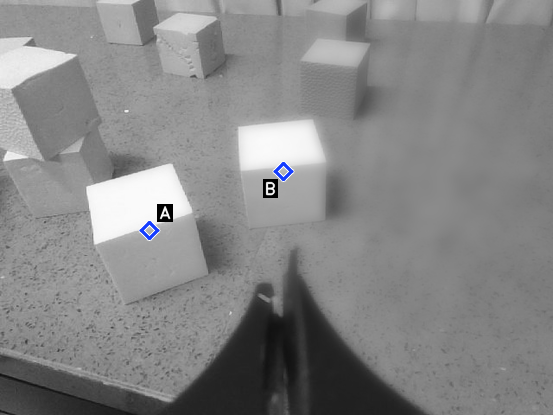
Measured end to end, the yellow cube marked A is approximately 8.5 cm.
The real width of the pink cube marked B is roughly 6.1 cm.
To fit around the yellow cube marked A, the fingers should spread 6.0 cm.
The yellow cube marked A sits 26.3 cm from the camera.
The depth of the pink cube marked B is 30.5 cm.
